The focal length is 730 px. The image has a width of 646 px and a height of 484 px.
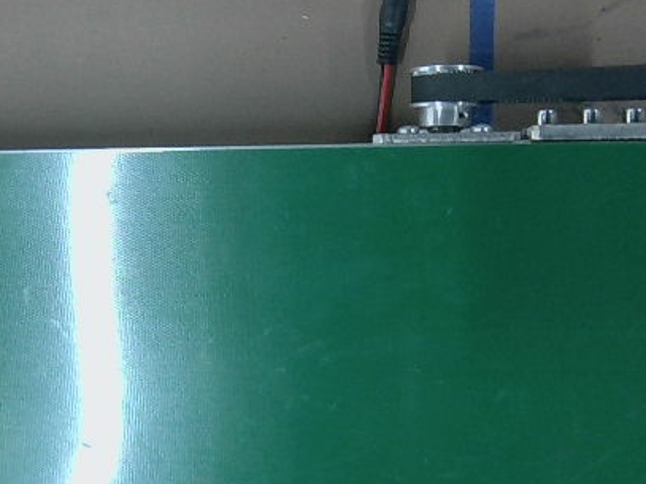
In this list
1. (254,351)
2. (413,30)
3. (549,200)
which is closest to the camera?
(549,200)

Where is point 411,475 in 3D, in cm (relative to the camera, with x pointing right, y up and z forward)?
(3.2, -8.4, 26.0)

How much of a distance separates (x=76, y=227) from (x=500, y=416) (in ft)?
0.544

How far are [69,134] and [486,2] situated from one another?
0.187 m

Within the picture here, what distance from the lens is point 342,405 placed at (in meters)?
0.262

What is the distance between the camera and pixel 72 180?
0.868 ft

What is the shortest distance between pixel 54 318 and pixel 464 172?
0.157m

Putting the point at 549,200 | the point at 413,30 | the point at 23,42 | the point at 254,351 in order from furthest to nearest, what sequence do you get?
the point at 23,42
the point at 413,30
the point at 254,351
the point at 549,200

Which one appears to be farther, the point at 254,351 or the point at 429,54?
the point at 429,54

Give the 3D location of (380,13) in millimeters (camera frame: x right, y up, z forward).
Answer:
(23, 93, 303)

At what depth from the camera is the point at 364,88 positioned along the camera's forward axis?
31.1 cm

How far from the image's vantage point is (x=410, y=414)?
0.849 ft

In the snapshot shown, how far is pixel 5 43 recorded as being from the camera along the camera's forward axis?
12.90 inches

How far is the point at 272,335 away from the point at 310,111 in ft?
0.341

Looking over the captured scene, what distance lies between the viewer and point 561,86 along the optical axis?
9.81 inches

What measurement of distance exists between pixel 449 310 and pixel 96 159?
135 millimetres

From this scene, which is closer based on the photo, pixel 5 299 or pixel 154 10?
pixel 5 299

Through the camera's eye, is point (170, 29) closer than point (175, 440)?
No

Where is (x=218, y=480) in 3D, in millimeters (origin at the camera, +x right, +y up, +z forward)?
(-39, -89, 270)

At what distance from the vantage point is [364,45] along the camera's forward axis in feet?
1.014

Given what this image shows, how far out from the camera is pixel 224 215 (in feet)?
0.850

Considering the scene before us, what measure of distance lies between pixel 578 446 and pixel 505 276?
66 millimetres

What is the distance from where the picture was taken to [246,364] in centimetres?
26.5
